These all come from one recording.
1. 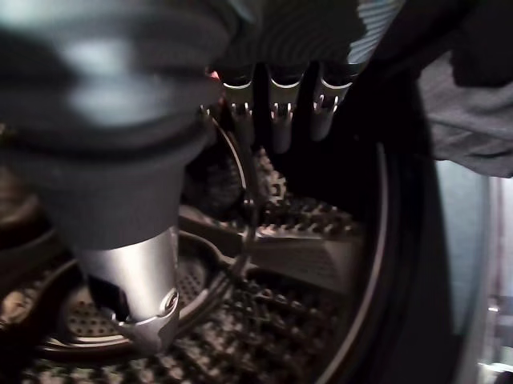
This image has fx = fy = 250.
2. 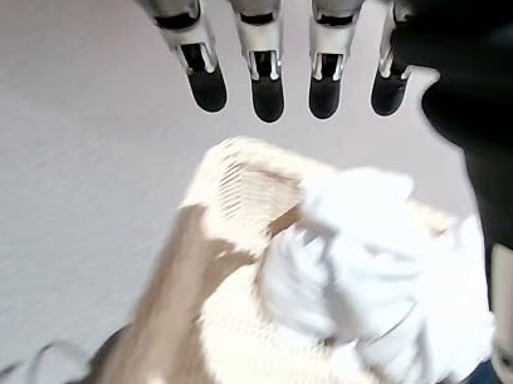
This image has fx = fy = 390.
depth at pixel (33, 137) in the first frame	4.9cm
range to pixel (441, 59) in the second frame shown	5.8cm
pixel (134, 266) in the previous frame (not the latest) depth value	7.2cm
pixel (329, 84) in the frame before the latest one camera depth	11.0cm
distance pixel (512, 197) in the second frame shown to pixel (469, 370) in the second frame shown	28.3cm
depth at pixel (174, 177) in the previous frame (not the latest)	6.4cm
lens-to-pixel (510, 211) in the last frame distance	6.5cm
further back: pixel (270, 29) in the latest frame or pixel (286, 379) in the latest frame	pixel (286, 379) in the latest frame
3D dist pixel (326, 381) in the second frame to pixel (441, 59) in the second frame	29.7cm
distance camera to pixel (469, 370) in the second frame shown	28.1cm
